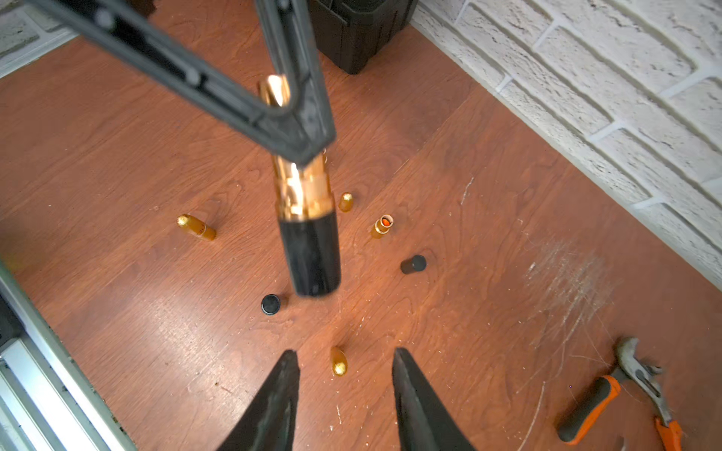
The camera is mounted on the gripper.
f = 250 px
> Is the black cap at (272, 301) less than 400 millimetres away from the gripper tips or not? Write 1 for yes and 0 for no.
1
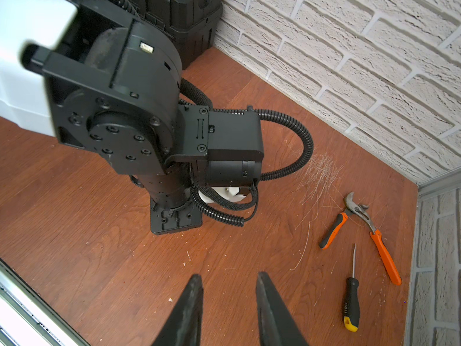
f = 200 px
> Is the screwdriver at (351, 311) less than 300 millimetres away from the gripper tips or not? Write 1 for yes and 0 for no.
0
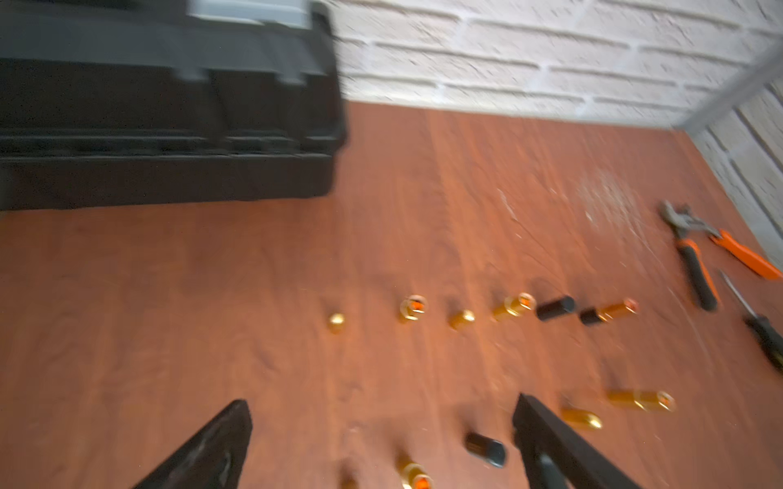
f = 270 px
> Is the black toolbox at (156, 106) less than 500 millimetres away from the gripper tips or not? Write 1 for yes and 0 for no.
1
